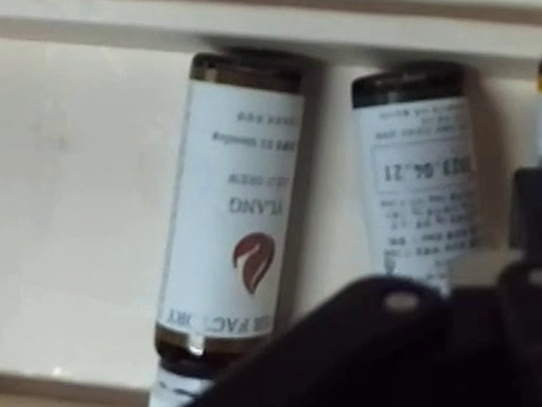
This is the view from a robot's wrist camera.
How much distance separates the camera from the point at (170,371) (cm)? 21
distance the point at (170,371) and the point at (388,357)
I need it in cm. 10
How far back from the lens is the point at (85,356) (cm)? 23
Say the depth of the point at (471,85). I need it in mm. 205
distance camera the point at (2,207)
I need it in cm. 24
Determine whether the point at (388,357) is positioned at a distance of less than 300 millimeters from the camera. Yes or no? yes
